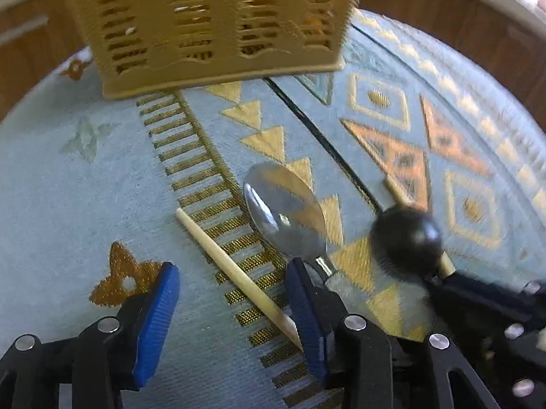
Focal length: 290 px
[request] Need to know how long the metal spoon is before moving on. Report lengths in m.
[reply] 0.053 meters
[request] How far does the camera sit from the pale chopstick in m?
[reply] 0.123 meters
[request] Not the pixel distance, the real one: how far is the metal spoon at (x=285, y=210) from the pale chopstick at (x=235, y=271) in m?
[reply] 0.036 meters
